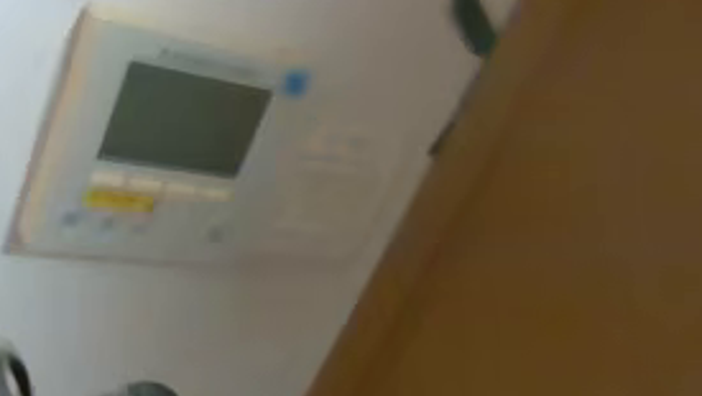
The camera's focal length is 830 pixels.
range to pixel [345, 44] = 17.3 in
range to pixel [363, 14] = 17.1 in
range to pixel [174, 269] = 18.4 in
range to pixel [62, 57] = 14.2 in
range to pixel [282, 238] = 19.2 in
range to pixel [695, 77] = 16.9 in
